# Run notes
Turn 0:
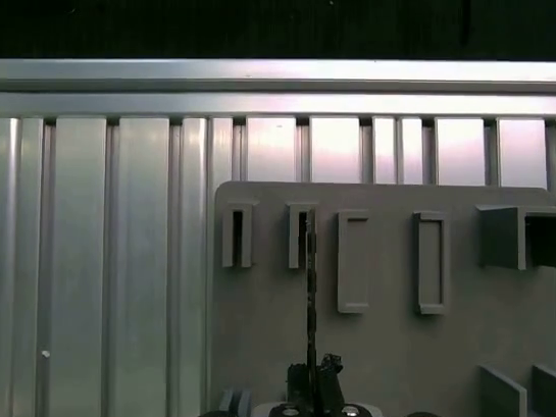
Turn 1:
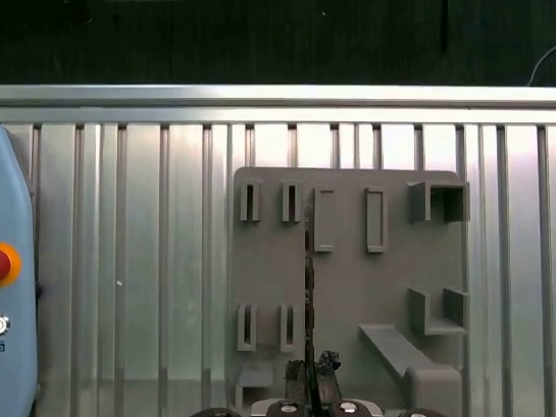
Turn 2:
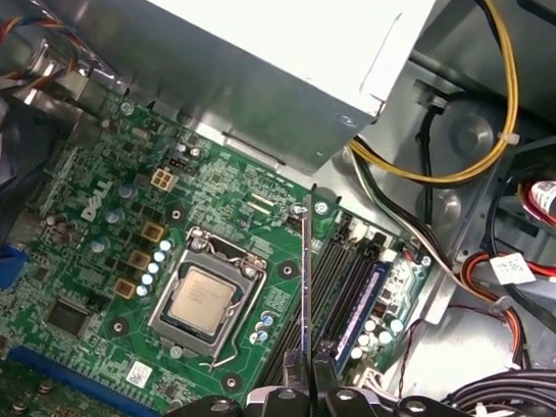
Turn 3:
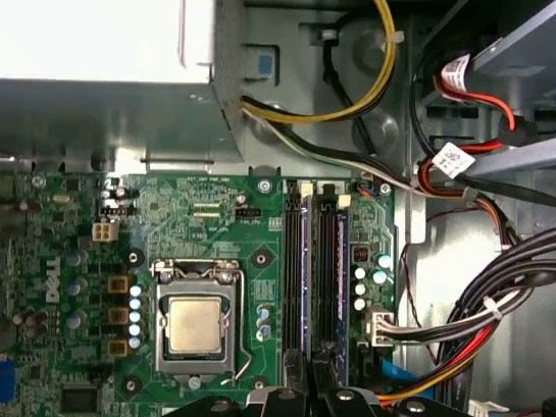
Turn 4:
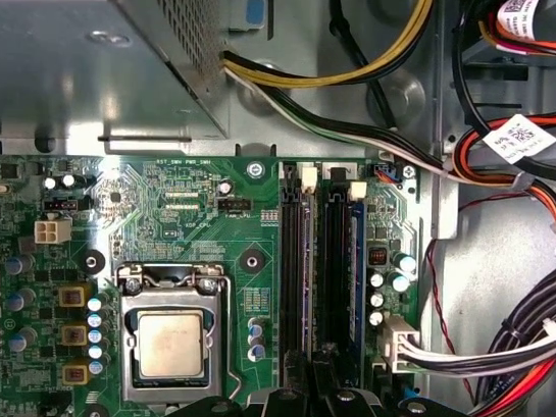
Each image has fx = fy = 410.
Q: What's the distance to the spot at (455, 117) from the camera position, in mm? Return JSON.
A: {"value_mm": 198}
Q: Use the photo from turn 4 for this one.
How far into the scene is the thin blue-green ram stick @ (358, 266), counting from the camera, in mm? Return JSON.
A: {"value_mm": 176}
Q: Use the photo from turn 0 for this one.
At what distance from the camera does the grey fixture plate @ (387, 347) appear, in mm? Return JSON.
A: {"value_mm": 239}
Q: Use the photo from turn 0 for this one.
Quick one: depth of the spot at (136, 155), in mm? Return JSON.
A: {"value_mm": 250}
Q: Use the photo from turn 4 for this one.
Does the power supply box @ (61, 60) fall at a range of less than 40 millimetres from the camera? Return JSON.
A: {"value": false}
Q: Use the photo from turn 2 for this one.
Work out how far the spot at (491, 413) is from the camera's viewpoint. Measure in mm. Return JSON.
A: {"value_mm": 193}
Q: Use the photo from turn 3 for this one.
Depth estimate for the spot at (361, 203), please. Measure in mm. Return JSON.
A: {"value_mm": 245}
